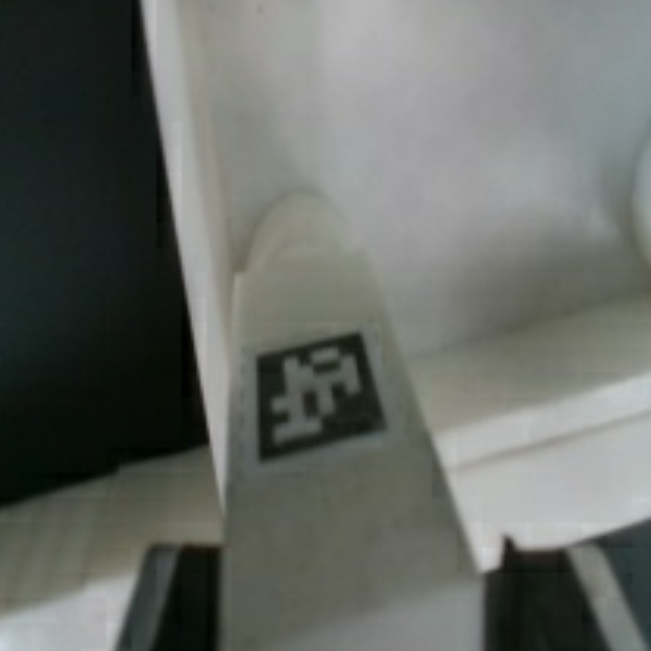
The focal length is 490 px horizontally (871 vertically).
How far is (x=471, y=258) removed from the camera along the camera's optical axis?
0.148m

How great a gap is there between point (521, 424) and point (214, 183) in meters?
0.090

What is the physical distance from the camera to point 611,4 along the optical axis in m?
0.133

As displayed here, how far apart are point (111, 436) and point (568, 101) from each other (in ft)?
0.475

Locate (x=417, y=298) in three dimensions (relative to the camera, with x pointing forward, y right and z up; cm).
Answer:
(15.0, 2.8, 0.5)

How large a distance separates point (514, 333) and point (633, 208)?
40 mm

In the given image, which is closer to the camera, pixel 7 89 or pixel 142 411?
pixel 7 89

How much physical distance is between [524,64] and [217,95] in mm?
83

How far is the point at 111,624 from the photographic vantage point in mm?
130

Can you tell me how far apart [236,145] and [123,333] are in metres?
0.046

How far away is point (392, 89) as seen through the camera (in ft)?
0.440

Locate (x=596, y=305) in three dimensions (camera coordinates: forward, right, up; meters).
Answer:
(0.155, 0.086, 0.004)

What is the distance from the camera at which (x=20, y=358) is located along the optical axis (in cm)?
14.5

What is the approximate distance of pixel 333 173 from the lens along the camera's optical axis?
0.139 metres

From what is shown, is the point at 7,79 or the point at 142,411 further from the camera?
the point at 142,411

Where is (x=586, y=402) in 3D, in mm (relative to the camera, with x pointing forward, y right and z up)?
(134, 72, -12)

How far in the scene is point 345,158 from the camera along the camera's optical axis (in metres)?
0.138

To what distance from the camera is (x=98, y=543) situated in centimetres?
13.8

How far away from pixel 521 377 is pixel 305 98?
0.076 m

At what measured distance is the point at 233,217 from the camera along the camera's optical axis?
139 mm
